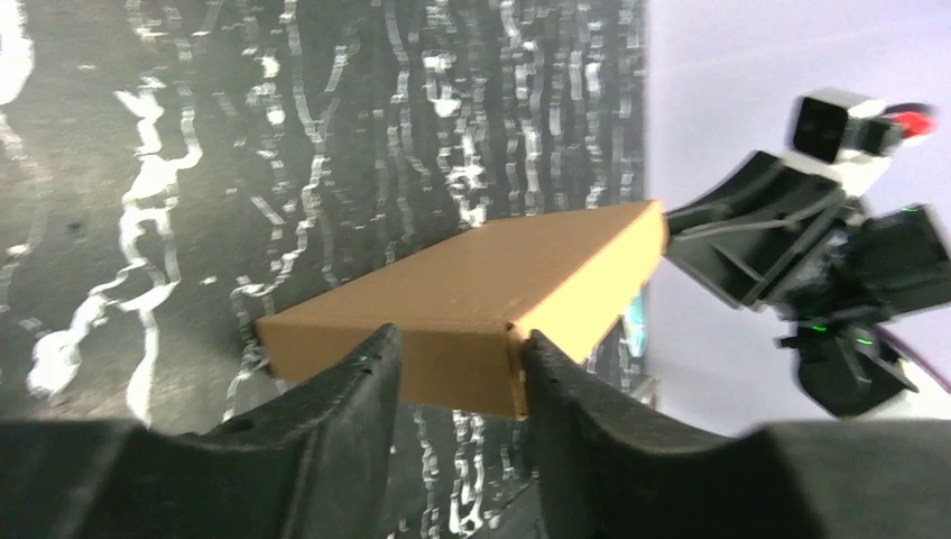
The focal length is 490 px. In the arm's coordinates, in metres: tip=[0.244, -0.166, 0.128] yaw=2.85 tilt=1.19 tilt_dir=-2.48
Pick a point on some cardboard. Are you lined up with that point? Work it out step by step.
Cardboard: at (550, 272)
Spot straight below the gripper: (459, 331)
Offset right in the picture ≈ 0.056 m
Offset up in the picture ≈ 0.018 m
Picture right, in the arm's axes = (cos(yaw), sin(yaw)) = (cos(2.85), sin(2.85)) = (-0.958, 0.287)
Picture up, in the arm's axes = (-sin(yaw), cos(yaw)) = (-0.287, -0.958)
Move = offset right × picture right + offset up × picture up = 0.056 × (-0.958, 0.287) + 0.018 × (-0.287, -0.958) = (-0.059, -0.001) m
Target = tip + move = (0.244, -0.166) + (-0.059, -0.001) = (0.185, -0.167) m
Distance to move = √((-0.059)² + (-0.001)²) = 0.059 m
Lined up (within 0.02 m)? 0.059 ≥ 0.02, so no
